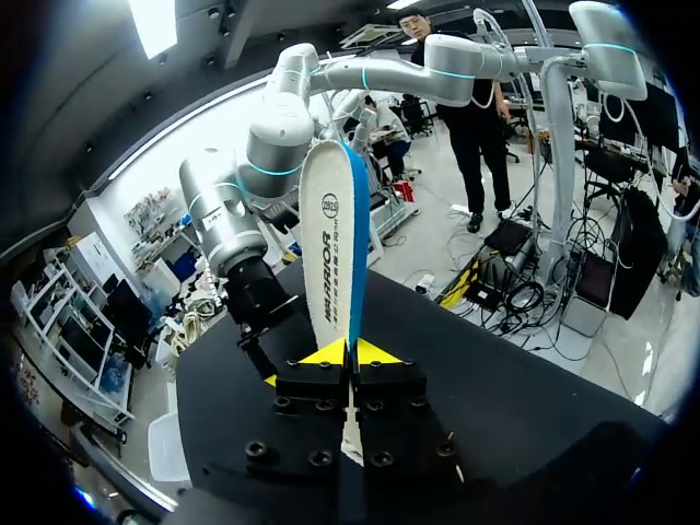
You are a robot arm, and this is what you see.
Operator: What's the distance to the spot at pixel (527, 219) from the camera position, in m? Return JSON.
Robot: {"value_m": 1.009}
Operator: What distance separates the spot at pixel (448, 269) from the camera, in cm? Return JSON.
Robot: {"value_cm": 149.6}
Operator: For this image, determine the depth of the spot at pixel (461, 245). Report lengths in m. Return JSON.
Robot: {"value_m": 1.630}
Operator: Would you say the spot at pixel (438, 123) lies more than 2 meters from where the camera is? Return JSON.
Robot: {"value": true}
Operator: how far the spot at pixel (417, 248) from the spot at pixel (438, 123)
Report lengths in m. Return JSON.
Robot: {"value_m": 4.788}
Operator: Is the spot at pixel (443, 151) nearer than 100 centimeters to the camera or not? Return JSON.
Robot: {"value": false}
